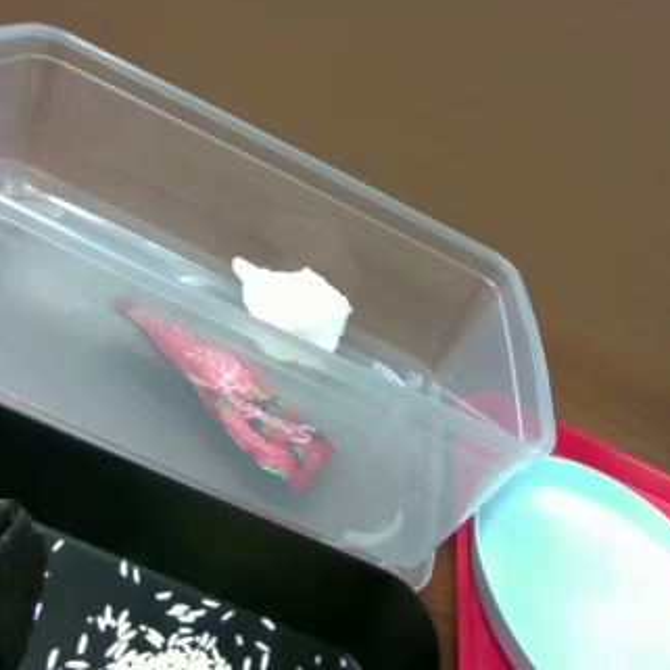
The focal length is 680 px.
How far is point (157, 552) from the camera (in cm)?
25.8
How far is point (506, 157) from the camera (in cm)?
58.9
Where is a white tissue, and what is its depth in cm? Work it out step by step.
Position in the image: (293, 301)
Opposite edges: (233, 271), (346, 322)
Apparent span = √((346 − 233)² + (322 − 271)²) = 124 px
True span ≈ 6.9 cm
Distance = focal length × true span / apparent span = 680 × 6.9 / 124 = 37.8 cm
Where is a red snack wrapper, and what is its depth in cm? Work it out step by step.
Position in the image: (274, 437)
Opposite edges: (151, 312), (313, 474)
Apparent span = √((313 − 151)² + (474 − 312)²) = 229 px
True span ≈ 9.5 cm
Distance = focal length × true span / apparent span = 680 × 9.5 / 229 = 28.2 cm
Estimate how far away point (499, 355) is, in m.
0.355
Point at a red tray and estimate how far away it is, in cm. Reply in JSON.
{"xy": [654, 481], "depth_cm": 47.6}
